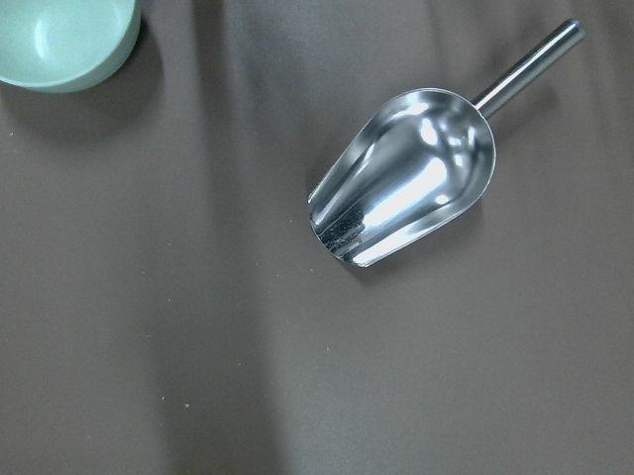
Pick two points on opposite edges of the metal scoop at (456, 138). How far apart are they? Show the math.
True size: about 8.4 cm
Edge pixels: (409, 92), (492, 174)
Apparent size = sqrt((492 - 409)^2 + (174 - 92)^2) = 117 px
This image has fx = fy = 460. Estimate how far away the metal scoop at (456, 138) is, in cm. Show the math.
Depth = focal length * true size / apparent size = 460 * 8.4 / 117 = 33.0 cm
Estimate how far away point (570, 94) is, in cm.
36.9
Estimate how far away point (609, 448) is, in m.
0.349
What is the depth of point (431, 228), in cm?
33.4
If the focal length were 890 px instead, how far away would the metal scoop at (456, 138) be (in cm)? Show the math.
Depth = focal length * true size / apparent size = 890 * 8.4 / 117 = 63.9 cm
